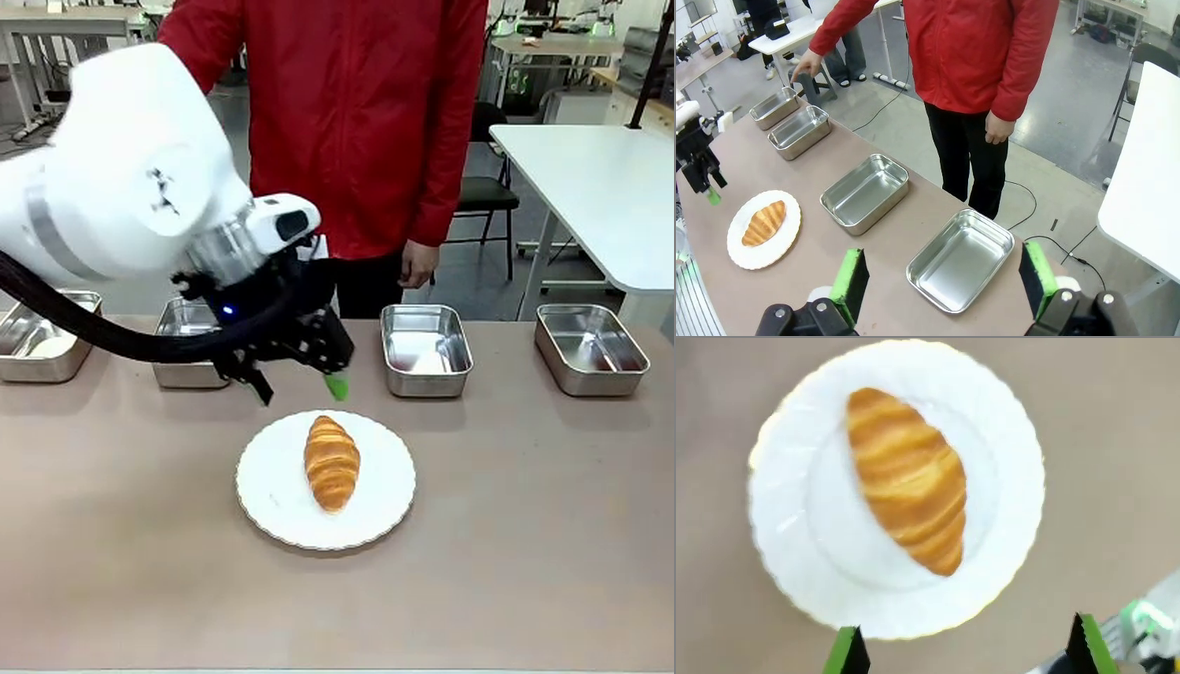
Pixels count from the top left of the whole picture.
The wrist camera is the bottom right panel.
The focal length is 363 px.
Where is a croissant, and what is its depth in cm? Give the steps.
Location: (906, 477)
Endpoints: (870, 508), (950, 446)
Span in the image = √((950 - 870)² + (508 - 446)²) = 101 px
Actual span ≈ 6.7 cm
Distance from the camera = focal length · actual span / span in the image = 363 · 6.7 / 101 = 24.1 cm
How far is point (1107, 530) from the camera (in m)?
0.350
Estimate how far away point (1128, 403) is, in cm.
31.5
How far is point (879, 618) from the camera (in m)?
0.277
